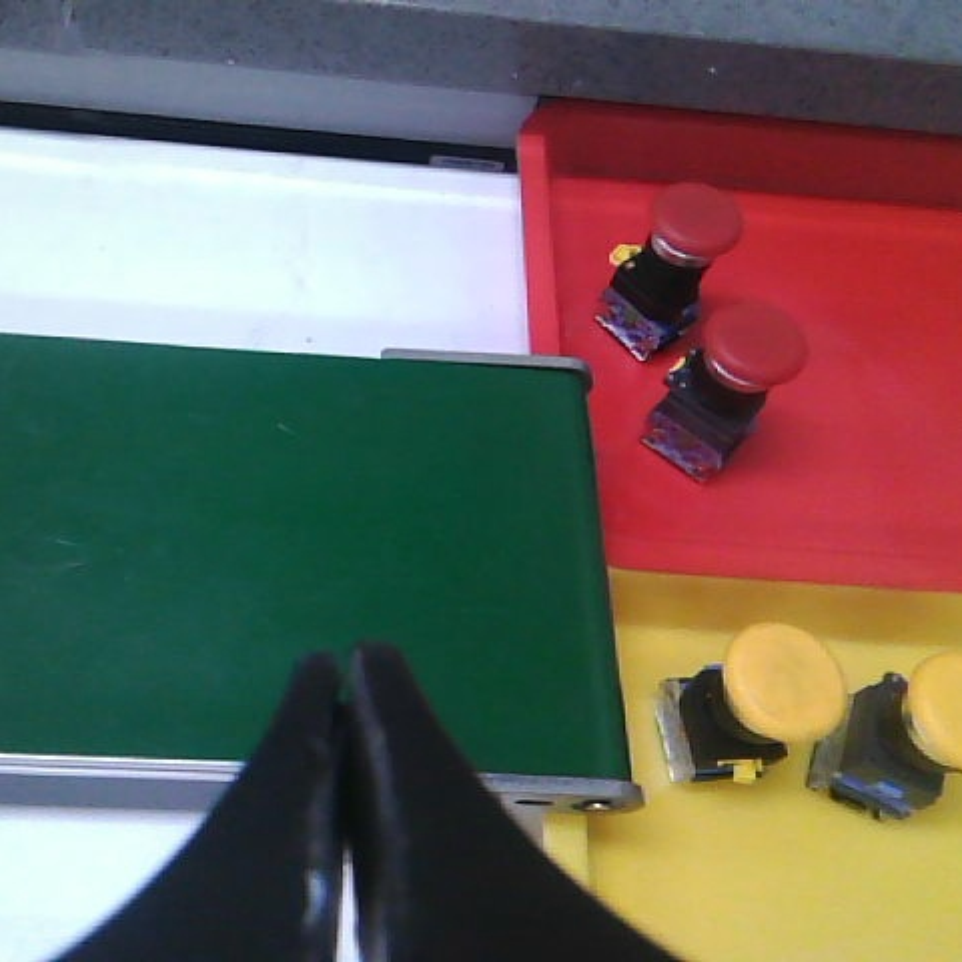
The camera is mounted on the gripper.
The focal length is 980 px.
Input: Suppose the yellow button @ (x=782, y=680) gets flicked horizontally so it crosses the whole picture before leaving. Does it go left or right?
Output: left
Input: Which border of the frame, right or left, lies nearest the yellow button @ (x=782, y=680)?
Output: right
